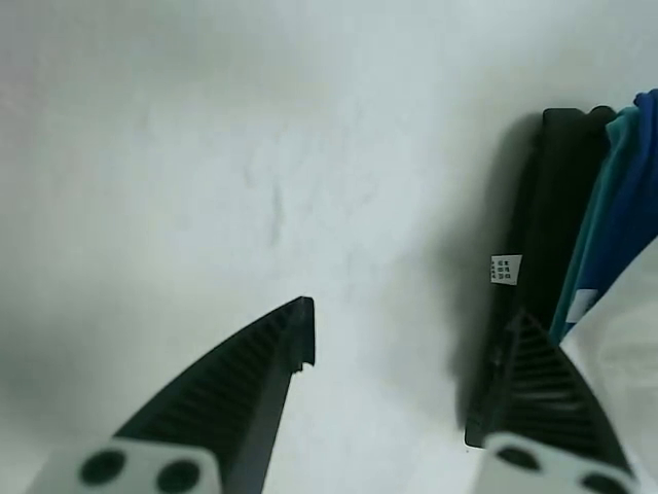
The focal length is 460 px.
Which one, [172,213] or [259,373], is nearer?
[259,373]

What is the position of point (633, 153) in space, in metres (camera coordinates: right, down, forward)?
(0.114, -0.036, 0.180)

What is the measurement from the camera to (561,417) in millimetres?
87

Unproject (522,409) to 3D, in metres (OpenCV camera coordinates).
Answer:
(0.035, 0.031, 0.089)

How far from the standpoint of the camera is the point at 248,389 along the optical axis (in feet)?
0.313

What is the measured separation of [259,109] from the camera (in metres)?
0.216

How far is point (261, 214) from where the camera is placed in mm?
226

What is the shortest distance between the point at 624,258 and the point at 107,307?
0.231m

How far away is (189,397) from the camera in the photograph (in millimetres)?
91

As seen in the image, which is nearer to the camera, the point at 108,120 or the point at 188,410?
the point at 188,410

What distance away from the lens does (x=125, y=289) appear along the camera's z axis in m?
0.230

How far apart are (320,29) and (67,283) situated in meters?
0.171

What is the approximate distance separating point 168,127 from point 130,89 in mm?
23

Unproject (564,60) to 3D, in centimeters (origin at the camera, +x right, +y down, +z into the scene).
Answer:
(10.6, -8.7, 21.8)

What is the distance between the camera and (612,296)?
16.7 cm

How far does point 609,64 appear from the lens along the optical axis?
0.718 feet

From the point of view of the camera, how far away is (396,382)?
24.8 centimetres

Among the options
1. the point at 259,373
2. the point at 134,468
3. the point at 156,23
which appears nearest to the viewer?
the point at 134,468

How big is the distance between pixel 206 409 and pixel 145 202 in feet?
0.517

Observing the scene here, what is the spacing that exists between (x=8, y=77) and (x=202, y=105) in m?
0.086

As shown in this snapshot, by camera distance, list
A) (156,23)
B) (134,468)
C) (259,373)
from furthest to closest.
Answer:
(156,23) > (259,373) > (134,468)

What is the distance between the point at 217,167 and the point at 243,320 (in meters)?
0.078

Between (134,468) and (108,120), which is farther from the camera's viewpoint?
(108,120)
